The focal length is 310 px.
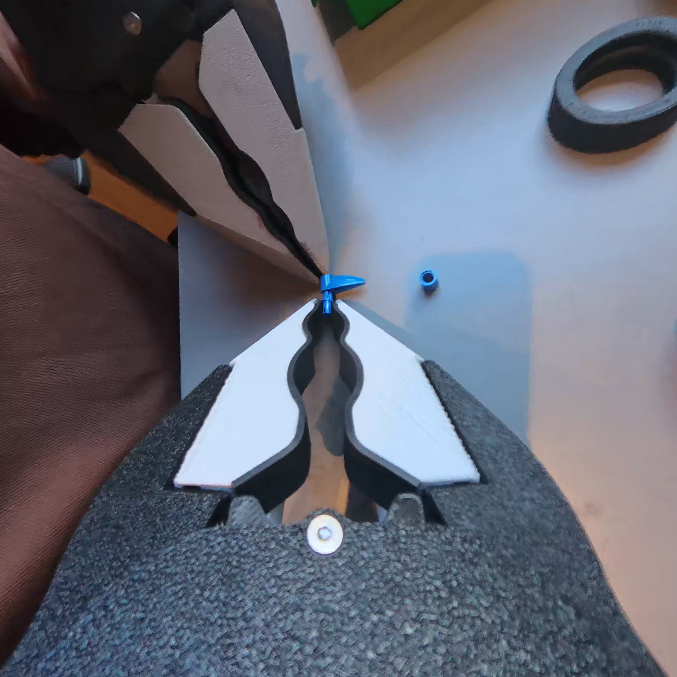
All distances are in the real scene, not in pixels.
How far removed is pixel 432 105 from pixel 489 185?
5.6 centimetres

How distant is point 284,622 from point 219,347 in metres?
0.157

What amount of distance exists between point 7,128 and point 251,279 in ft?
0.877

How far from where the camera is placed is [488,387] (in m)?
0.123

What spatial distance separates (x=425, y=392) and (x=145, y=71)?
0.154m

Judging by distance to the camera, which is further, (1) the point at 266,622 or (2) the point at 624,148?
(2) the point at 624,148

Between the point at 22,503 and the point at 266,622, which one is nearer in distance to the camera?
the point at 266,622

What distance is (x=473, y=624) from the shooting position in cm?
4.3

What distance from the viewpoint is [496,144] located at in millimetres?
140

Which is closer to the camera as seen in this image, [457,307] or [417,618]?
[417,618]

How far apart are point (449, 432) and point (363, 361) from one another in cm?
3.3

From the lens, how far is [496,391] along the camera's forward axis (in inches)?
4.81

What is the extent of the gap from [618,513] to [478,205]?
0.123m

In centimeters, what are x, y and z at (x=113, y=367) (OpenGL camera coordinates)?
(-12.4, -1.6, -16.6)

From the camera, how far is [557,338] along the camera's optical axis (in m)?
0.118

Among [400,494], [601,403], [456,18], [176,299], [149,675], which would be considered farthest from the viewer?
[176,299]

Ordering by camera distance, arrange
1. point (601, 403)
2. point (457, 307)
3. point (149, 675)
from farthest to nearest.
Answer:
point (457, 307) > point (601, 403) > point (149, 675)

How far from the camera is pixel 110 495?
0.060 meters

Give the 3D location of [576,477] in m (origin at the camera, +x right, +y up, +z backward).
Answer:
(0.080, -0.047, -0.108)

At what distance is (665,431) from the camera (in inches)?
4.02

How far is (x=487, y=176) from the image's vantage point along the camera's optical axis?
0.456 ft

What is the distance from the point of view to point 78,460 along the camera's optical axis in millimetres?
145

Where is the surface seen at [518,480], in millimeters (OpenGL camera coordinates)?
(37, -29, -66)
